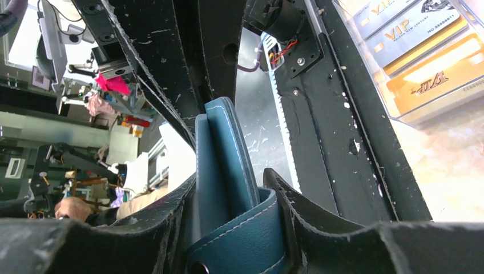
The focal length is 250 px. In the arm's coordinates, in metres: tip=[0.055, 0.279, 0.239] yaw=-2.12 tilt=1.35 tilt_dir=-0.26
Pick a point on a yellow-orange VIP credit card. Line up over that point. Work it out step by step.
Yellow-orange VIP credit card: at (452, 68)
Going straight down, the gripper lands at: (396, 198)
Offset right in the image ≈ 0.090 m
Offset up in the image ≈ 0.115 m
Image right, in the arm's axes = (cos(yaw), sin(yaw)) = (cos(-2.12), sin(-2.12)) = (-0.522, -0.853)
Image up, in the arm's axes = (-sin(yaw), cos(yaw)) = (0.853, -0.522)
Move = offset right × image right + offset up × image up = 0.090 × (-0.522, -0.853) + 0.115 × (0.853, -0.522) = (0.051, -0.137) m
Target = tip + move = (0.055, 0.279) + (0.051, -0.137) = (0.106, 0.142) m
Distance to move = √(0.051² + (-0.137)²) = 0.146 m
Lined up before moving (within 0.02 m)? 0.146 ≥ 0.02, so no
